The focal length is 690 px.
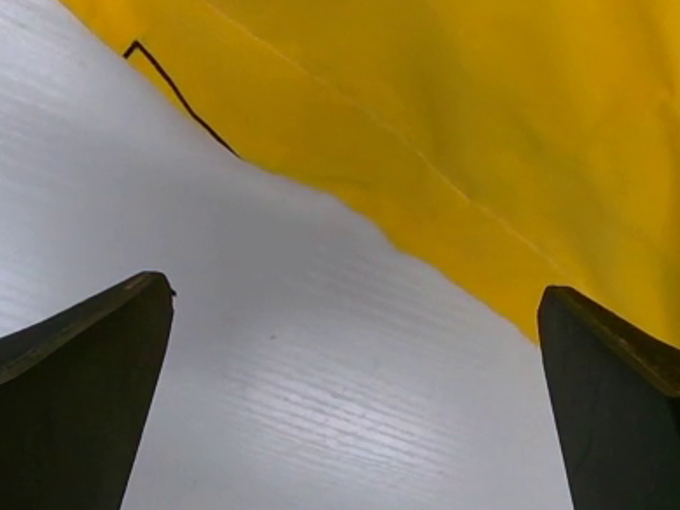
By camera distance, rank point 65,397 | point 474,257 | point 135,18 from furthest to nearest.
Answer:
point 474,257, point 135,18, point 65,397

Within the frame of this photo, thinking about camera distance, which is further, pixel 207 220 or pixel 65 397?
pixel 207 220

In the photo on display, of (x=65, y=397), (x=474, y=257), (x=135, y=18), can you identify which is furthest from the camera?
(x=474, y=257)

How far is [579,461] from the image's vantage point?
12.0cm

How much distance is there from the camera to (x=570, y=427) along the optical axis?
0.407 ft

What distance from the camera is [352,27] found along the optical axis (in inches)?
9.35

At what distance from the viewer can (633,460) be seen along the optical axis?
9.4 centimetres

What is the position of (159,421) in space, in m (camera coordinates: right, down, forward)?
(-0.070, 0.065, 0.277)

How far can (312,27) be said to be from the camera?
23.6cm

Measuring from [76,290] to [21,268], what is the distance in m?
0.020

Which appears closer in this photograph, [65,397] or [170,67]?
[65,397]

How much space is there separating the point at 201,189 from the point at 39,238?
0.058 metres

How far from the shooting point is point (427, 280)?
0.949ft

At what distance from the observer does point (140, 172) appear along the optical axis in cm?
24.5

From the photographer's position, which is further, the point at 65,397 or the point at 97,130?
the point at 97,130

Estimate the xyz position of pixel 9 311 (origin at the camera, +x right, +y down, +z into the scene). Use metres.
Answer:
(-0.116, 0.020, 0.249)

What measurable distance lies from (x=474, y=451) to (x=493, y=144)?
15.1 cm

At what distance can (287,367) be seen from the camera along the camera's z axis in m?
0.285

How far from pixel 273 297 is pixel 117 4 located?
120 millimetres

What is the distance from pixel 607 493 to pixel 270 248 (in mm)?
179

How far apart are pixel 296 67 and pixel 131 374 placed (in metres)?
0.141

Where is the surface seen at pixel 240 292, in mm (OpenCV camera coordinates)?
(-38, 14, 269)

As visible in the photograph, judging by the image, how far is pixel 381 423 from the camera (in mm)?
306
